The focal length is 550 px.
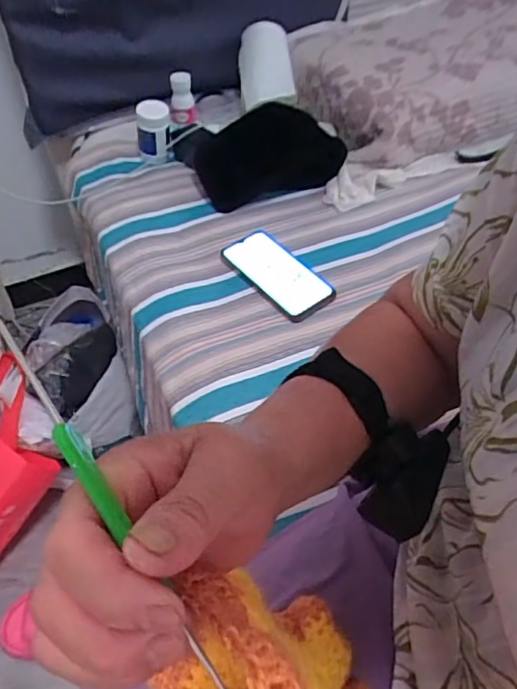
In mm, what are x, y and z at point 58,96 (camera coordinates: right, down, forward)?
(-379, -470, 1038)

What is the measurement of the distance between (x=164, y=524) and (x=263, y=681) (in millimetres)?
57

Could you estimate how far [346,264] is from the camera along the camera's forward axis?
2.608 ft

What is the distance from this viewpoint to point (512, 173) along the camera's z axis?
291 millimetres

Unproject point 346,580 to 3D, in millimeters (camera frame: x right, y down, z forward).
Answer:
(65, 175, 405)

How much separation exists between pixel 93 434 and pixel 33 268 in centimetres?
63.2

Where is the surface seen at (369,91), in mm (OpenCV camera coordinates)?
(194, -443, 956)

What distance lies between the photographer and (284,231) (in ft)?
2.767

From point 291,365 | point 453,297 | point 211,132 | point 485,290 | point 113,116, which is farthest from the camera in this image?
point 113,116

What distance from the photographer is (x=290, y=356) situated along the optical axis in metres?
0.671

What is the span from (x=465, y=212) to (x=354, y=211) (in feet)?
1.854

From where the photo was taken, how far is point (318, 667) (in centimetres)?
29.8

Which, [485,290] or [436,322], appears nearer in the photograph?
[485,290]

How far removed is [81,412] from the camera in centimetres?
96.3

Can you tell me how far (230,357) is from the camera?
66.9 centimetres

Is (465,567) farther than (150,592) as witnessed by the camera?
Yes

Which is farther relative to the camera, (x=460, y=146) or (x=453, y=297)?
(x=460, y=146)

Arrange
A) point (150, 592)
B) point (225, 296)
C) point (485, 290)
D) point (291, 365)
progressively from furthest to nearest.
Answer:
point (225, 296)
point (291, 365)
point (485, 290)
point (150, 592)

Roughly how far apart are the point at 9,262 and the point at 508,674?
141.0 cm

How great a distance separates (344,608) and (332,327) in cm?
38.5

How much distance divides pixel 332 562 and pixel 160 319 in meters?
0.401

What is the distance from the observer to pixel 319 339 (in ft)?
2.281

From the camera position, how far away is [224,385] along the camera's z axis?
2.111 feet
